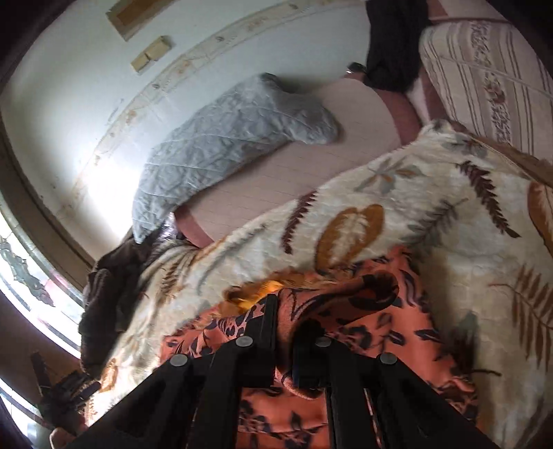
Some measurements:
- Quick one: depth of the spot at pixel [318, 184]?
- 20.9 in
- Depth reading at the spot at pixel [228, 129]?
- 16.4 in
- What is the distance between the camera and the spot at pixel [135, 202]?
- 19.9 in
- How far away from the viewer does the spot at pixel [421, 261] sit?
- 9.4 in
